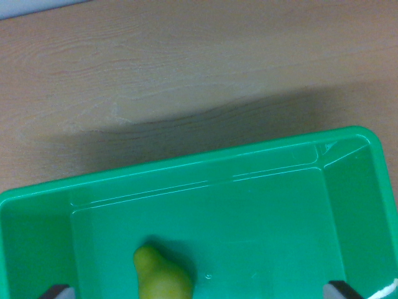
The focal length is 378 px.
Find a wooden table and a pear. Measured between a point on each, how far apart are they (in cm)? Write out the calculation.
Wooden table: at (155, 68), depth ≈ 53.3 cm
Pear: at (161, 277), depth ≈ 44.2 cm
Gap across the image ≈ 26.2 cm
Depth gap = 53.3 − 44.2 = 9.1 cm
Distance = √(gap across the image² + depth gap²) = √(26.2² + 9.1²) = 27.7 cm
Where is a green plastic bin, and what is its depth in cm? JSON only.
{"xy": [205, 163], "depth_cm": 38.5}
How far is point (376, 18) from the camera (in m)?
0.51
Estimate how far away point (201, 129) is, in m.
0.52
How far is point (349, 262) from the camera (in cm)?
46.8
